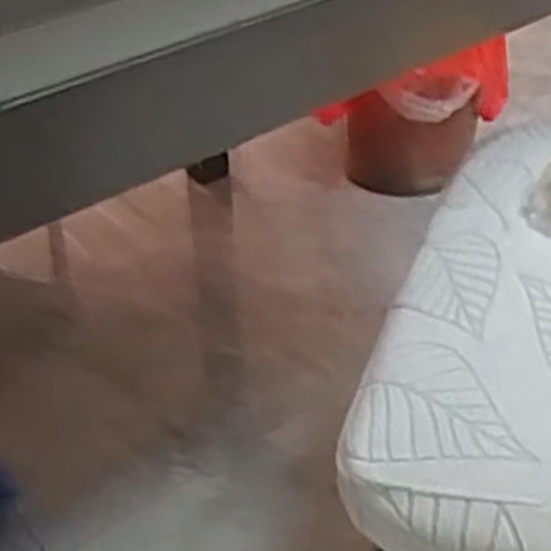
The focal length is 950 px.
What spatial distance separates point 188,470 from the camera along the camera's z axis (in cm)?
107.5

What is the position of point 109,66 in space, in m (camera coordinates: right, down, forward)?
(-0.088, -0.110, 0.500)

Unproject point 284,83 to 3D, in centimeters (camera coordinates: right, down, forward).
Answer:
(0.5, -11.7, 57.7)

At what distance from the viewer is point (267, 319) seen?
1261mm

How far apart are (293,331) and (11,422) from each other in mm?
375

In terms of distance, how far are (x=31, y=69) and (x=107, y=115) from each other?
0.182 feet

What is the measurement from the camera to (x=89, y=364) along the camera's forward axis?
1.228 meters

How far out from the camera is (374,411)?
0.567 metres

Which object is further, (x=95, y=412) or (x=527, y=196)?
(x=95, y=412)

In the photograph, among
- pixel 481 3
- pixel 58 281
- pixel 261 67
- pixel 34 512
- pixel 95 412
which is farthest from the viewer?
pixel 58 281

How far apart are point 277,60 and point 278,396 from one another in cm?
66.8

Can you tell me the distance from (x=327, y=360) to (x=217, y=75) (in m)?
0.737

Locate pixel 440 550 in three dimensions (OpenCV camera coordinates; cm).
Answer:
(8.7, 14.5, 50.9)

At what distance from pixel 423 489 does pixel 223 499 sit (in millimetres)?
565

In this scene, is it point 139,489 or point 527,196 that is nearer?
point 527,196

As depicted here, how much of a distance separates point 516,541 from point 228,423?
65.9cm

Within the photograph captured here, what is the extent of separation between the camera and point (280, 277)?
135.0cm

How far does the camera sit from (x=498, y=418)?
54.0 cm

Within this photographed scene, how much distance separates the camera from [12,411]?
3.785ft

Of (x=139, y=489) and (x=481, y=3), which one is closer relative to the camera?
(x=481, y=3)

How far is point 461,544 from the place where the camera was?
502 millimetres

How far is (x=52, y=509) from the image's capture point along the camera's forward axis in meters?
1.022

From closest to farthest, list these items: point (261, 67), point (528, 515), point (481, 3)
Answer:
point (528, 515) → point (261, 67) → point (481, 3)
